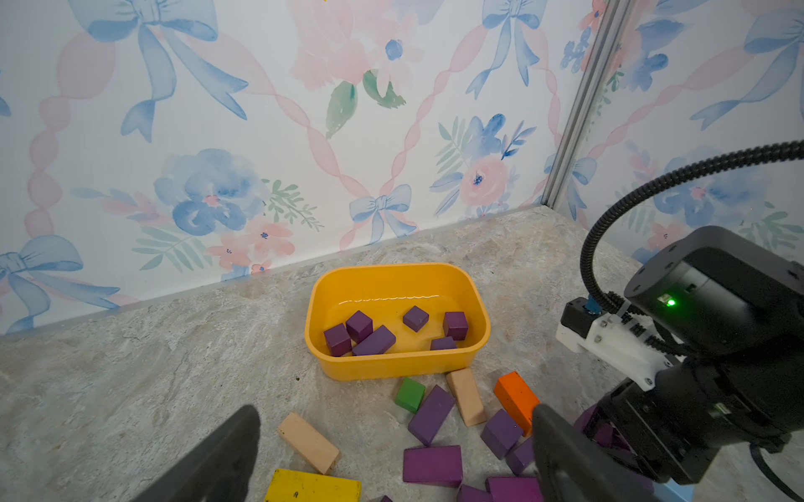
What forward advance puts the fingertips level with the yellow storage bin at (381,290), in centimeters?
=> The yellow storage bin at (381,290): 34 cm.
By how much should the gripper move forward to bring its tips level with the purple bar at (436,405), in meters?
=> 0.17 m more.
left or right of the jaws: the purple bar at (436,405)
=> That's right.
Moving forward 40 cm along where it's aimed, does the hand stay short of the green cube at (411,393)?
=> no
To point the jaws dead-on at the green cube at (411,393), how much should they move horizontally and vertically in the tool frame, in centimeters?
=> Move 2 cm right and 22 cm down.
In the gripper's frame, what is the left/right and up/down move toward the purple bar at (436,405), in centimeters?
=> It's 5 cm right and 22 cm down in the gripper's frame.
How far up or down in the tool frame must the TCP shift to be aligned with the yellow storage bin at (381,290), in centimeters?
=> It's 18 cm down.
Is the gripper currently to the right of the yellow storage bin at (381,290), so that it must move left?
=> yes
